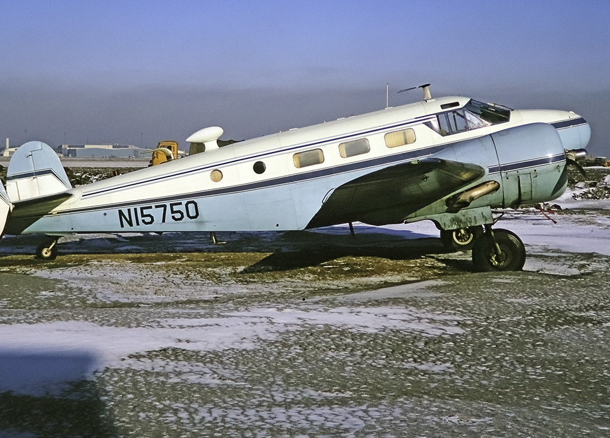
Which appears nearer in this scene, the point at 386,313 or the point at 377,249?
the point at 386,313

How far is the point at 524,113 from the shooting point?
11.3 m

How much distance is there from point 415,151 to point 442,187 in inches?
37.2

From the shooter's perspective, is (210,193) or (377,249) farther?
(377,249)

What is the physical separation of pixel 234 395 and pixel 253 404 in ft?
0.88

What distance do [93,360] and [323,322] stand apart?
8.92 feet

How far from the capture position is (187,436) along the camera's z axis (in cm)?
407

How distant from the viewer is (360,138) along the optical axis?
10.7 meters

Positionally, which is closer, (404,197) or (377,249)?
(404,197)

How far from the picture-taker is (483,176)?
10328 mm

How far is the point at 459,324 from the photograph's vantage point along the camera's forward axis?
280 inches

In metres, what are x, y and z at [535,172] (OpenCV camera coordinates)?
(3.94, -0.80, 10.29)

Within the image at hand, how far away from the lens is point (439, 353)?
19.9ft

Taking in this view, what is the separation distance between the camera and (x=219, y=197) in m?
10.8

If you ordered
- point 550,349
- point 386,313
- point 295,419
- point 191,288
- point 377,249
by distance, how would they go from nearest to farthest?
point 295,419, point 550,349, point 386,313, point 191,288, point 377,249

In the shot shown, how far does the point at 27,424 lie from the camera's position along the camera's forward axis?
420 cm

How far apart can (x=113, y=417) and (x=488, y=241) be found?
25.3 ft

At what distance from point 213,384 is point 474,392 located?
7.20 ft

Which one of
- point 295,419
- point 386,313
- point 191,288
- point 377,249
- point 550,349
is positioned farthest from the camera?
point 377,249

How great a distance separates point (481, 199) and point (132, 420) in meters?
7.79

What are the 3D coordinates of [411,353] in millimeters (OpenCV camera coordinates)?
(1067, 1354, 6037)

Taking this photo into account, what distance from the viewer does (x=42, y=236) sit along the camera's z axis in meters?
15.8

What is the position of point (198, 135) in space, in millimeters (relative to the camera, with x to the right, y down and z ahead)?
(-2042, -1600, 11262)
